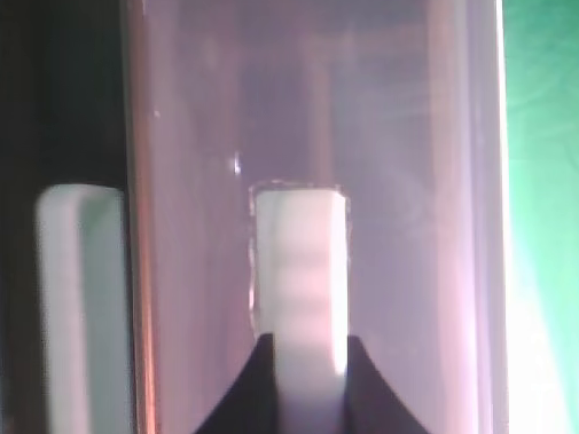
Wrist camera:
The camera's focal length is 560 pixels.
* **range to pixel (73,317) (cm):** 21
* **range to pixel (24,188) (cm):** 22
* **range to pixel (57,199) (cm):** 21
